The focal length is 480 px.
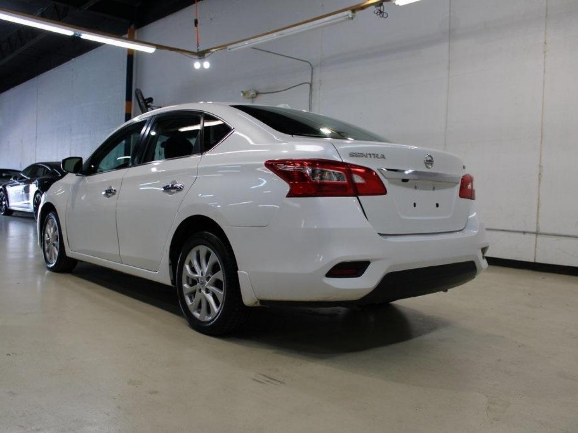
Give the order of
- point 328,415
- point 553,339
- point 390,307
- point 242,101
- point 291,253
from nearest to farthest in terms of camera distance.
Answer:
point 328,415 → point 291,253 → point 553,339 → point 390,307 → point 242,101

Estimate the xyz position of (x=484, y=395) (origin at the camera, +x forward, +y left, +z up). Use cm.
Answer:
(210, -85, -78)

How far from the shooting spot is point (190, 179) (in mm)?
2814

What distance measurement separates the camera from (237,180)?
2518mm

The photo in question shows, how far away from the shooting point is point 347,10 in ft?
19.3

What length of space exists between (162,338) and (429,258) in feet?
5.01

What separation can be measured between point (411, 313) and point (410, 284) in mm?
1163

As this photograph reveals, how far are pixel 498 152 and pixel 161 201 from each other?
448 cm

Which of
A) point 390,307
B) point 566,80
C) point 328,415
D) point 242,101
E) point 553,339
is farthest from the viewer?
point 242,101

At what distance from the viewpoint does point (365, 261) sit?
7.28ft

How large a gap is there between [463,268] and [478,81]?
4.15 meters

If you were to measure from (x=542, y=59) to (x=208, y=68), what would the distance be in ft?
21.8

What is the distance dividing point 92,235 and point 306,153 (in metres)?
2.25

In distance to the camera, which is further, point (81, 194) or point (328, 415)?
point (81, 194)

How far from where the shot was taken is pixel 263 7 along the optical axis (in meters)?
8.89

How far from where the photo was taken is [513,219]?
5827 mm

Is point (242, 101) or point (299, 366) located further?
point (242, 101)

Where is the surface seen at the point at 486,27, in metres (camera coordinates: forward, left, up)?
(5.95, -2.43, 2.33)

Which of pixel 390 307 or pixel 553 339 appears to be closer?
pixel 553 339

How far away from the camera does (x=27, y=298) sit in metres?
3.49

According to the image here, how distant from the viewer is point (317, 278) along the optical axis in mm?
2209

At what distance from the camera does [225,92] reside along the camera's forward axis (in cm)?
974

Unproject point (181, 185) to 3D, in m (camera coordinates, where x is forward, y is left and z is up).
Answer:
(2.86, 0.64, 0.19)
